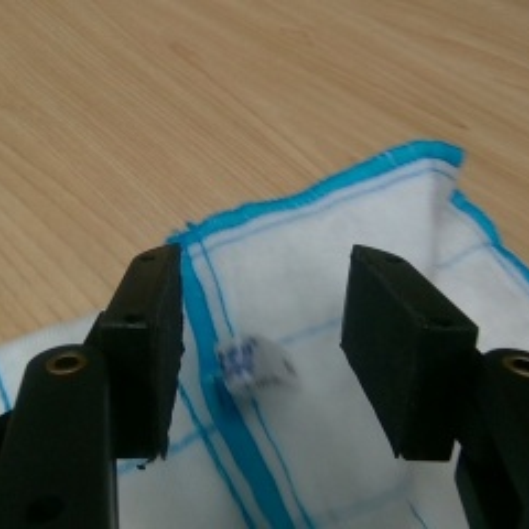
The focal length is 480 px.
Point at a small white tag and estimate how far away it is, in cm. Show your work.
Position in the image: (256, 364)
Edges: (221, 378), (284, 351)
Apparent size = √((284 - 221)² + (378 - 351)²) = 69 px
Actual size ≈ 2.2 cm
Distance = focal length × actual size / apparent size = 480 × 2.2 / 69 = 15.3 cm
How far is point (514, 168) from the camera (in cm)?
21.0
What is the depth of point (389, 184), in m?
0.198
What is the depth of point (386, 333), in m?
0.079
